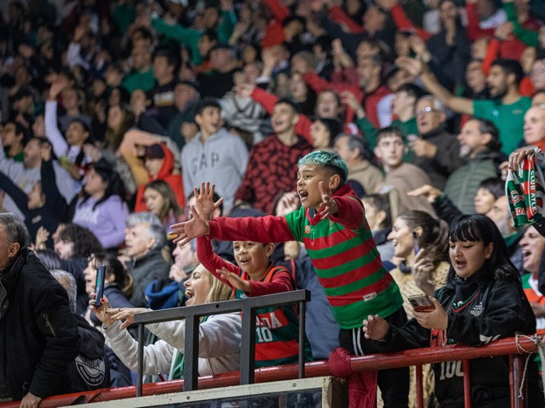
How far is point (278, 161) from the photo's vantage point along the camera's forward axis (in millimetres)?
14745

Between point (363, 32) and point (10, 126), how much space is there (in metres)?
3.58

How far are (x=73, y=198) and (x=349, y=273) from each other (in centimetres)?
889

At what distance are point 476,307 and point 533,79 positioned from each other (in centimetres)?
721

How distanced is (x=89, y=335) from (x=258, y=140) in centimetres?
756

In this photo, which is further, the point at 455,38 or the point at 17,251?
the point at 455,38

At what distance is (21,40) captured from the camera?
743 inches

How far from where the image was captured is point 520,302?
257 inches

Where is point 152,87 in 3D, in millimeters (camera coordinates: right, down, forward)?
(-1169, -1135, 17288)

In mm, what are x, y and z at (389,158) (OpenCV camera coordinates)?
(907, -352, 13723)

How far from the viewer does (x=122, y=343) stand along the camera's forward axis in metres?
7.47

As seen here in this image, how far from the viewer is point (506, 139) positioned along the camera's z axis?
44.3 ft

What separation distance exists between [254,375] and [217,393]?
0.18 metres

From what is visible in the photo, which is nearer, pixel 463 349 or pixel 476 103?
pixel 463 349

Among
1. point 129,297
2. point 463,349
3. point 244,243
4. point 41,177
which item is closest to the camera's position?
point 463,349

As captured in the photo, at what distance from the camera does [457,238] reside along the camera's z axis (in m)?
7.06

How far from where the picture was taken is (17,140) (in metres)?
17.0

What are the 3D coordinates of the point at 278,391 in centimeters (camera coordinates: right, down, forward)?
(2, 67, 634)

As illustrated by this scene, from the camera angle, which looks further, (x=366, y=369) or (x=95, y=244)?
(x=95, y=244)

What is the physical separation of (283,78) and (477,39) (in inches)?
75.8

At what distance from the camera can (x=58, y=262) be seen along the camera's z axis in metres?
10.6

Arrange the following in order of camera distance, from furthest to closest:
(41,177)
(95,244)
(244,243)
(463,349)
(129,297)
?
(41,177)
(95,244)
(129,297)
(244,243)
(463,349)

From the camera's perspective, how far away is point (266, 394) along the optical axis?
20.9 ft
